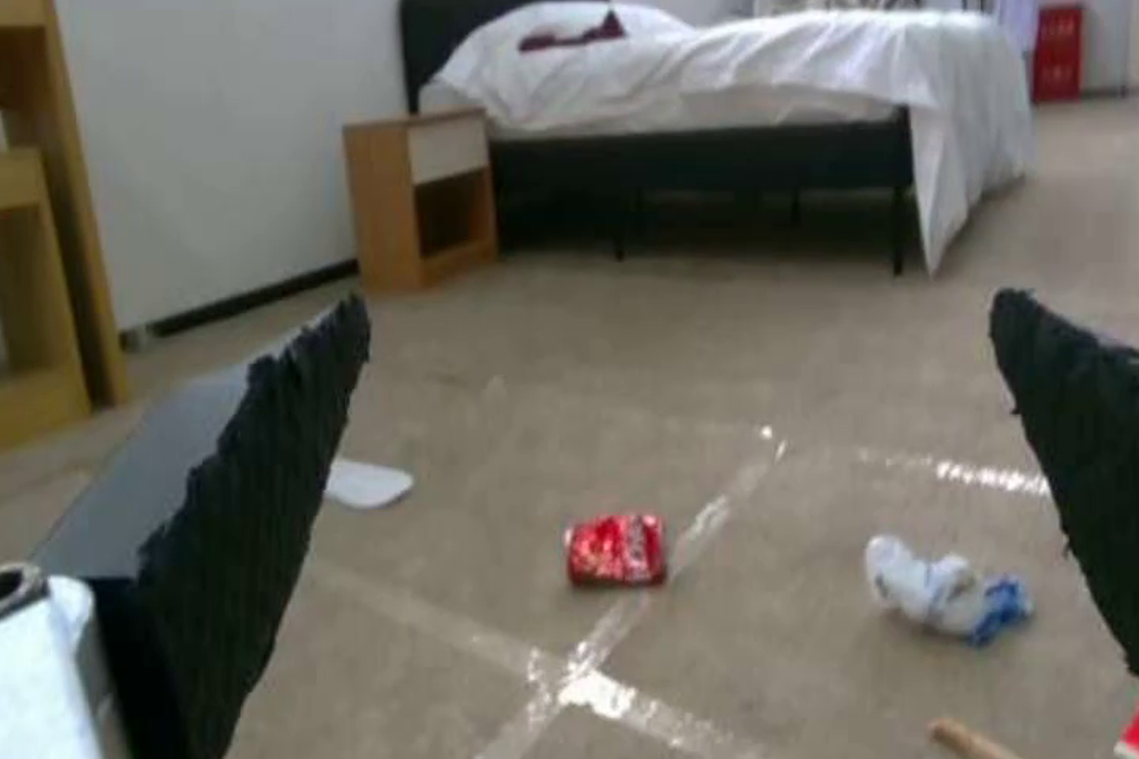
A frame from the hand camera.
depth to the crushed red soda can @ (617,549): 101.6 centimeters
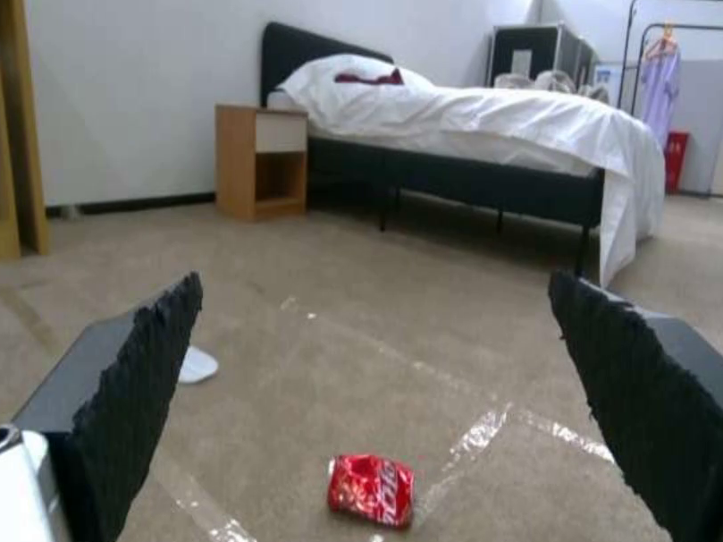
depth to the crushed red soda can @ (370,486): 66.9 centimeters
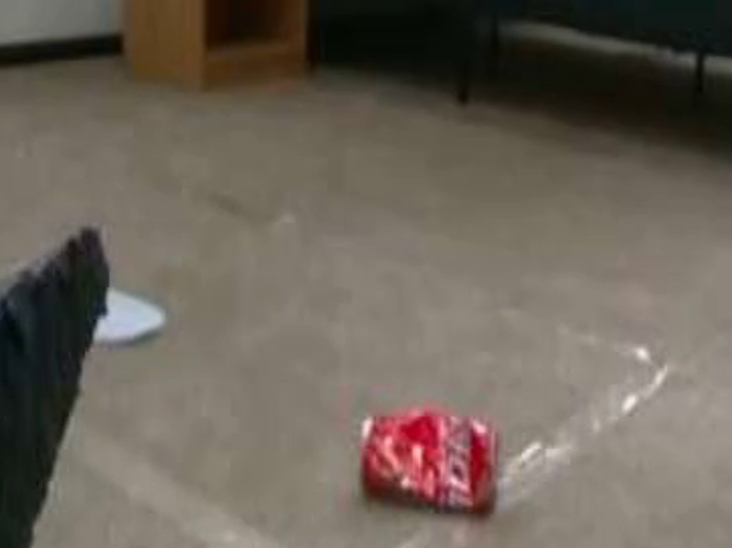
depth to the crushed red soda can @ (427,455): 95.3 centimeters
